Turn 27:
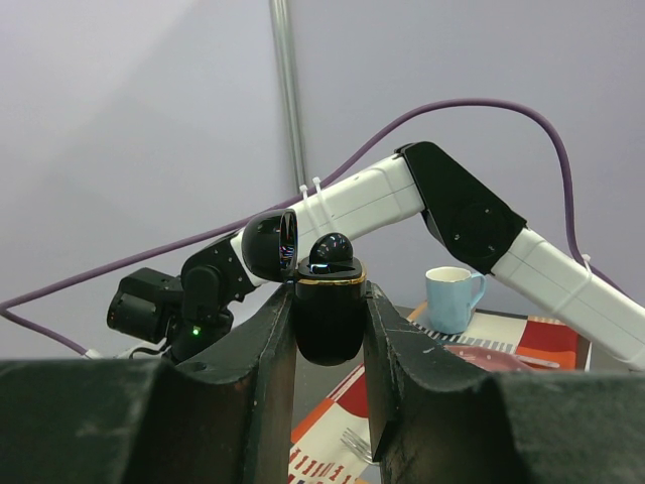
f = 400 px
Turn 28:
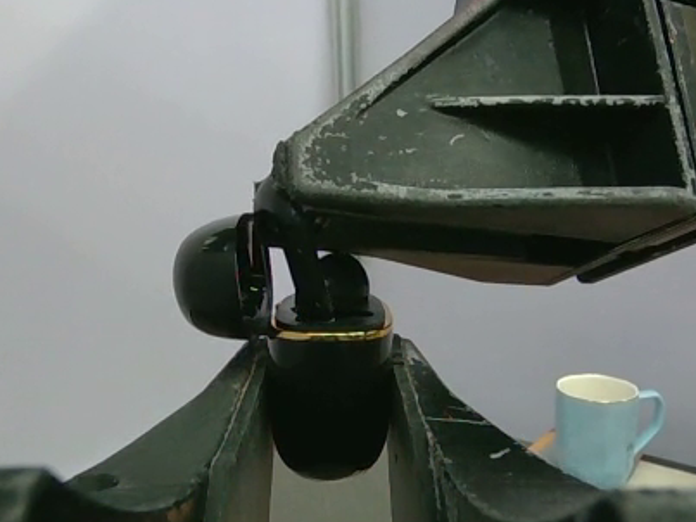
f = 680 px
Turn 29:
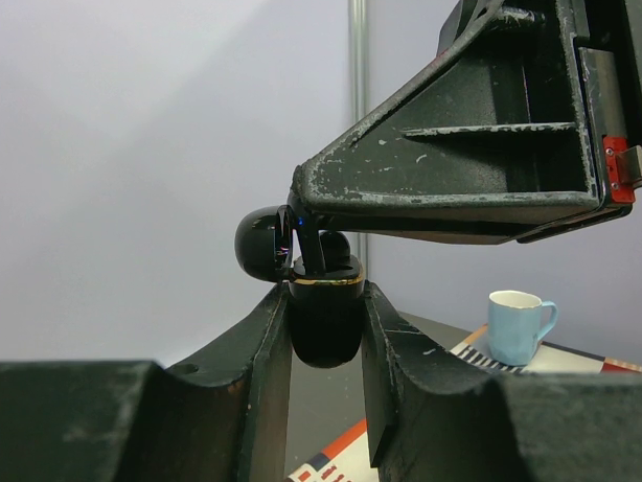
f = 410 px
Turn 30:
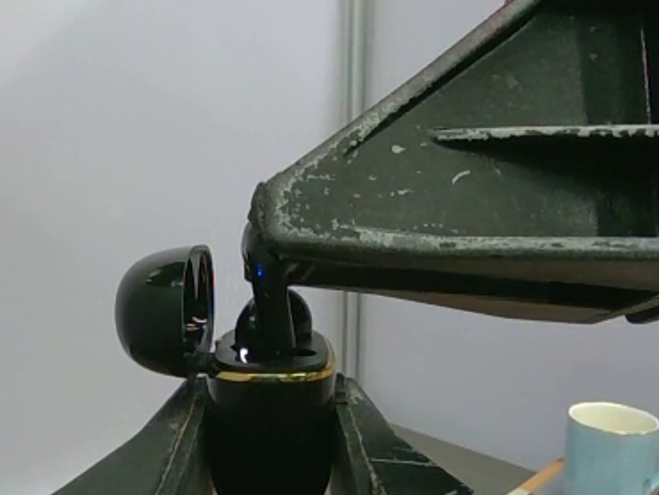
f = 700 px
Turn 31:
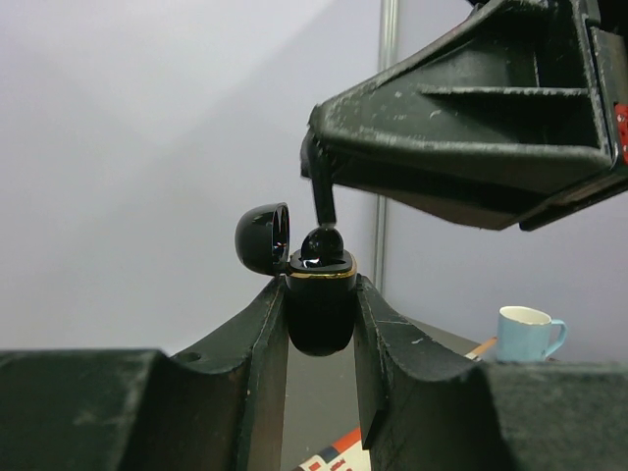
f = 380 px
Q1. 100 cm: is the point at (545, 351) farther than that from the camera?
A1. No

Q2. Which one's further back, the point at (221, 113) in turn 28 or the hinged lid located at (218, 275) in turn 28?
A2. The point at (221, 113) in turn 28

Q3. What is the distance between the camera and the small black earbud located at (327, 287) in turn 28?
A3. 12.1 cm

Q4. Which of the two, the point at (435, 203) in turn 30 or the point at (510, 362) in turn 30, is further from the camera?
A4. The point at (510, 362) in turn 30

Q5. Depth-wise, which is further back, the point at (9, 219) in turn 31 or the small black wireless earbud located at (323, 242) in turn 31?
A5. The point at (9, 219) in turn 31

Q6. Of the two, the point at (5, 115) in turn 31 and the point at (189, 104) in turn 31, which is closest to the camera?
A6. The point at (5, 115) in turn 31

